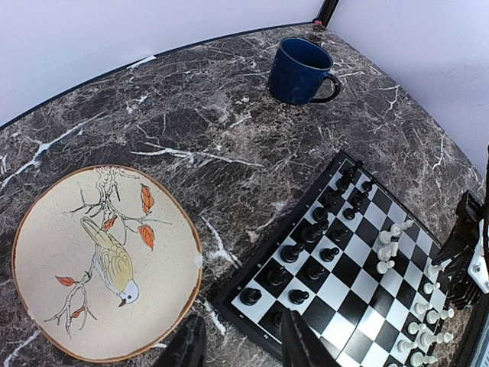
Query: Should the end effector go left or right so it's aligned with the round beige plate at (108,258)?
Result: Left.
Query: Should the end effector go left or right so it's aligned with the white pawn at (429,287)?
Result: Right.
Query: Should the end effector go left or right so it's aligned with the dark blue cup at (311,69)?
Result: Right.
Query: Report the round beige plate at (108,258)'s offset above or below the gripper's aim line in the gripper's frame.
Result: 7.6 cm down.
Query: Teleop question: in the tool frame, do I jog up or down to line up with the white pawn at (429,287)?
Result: Down.
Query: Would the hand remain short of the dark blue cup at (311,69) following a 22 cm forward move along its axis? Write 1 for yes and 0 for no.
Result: 1
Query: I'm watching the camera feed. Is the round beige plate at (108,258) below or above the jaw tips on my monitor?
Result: Above.
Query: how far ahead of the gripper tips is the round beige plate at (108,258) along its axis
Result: 12.2 cm.
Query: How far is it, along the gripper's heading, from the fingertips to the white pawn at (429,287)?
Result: 13.0 cm.
